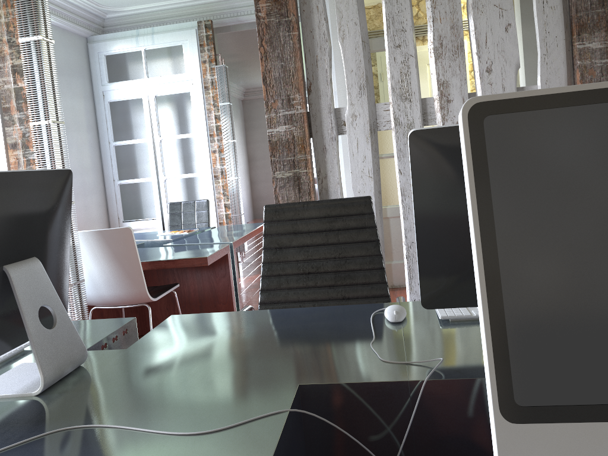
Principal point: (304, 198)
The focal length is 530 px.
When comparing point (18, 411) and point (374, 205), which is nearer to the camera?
point (18, 411)

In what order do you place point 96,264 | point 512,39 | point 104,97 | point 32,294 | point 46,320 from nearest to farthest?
point 32,294, point 46,320, point 512,39, point 96,264, point 104,97

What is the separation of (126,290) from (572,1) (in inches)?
104

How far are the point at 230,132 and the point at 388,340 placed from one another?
15.0 ft

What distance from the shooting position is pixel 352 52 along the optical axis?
2.25 meters

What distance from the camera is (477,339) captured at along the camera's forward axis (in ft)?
3.90

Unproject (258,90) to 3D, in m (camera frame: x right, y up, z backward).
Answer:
(-1.04, 2.48, -12.06)

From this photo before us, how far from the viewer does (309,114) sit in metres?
2.30

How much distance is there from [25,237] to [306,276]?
1017mm

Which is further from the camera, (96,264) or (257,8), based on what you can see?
(96,264)

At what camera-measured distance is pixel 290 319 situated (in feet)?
4.87

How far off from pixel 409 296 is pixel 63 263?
1.45 meters

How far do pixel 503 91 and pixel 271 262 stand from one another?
3.89 feet

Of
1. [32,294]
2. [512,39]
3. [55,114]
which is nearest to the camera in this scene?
[32,294]

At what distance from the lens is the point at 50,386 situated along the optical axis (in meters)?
1.15

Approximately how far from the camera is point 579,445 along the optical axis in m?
0.50

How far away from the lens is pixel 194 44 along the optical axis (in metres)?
5.59

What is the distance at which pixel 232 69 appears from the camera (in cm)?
958

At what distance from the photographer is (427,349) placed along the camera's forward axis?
1.16 m

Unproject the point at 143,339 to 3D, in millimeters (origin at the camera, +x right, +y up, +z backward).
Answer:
(-437, -385, -1436)

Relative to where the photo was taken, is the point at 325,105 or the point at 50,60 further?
the point at 50,60

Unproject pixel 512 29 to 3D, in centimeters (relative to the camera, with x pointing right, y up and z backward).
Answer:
(85, 69, -215)

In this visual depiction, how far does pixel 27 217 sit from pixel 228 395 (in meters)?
0.62
